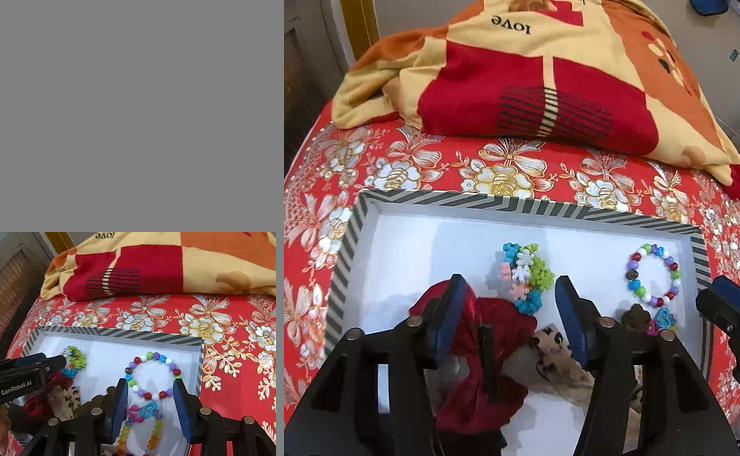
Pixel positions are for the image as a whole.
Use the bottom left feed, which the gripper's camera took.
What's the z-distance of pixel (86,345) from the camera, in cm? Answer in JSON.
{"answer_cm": 24.6}
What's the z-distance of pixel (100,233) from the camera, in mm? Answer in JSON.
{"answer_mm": 292}
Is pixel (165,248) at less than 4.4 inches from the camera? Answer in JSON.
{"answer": false}
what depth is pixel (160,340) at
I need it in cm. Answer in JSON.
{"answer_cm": 18.9}
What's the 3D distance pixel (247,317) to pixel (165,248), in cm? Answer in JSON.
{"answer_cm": 19.1}
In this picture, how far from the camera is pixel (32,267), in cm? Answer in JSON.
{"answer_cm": 47.0}
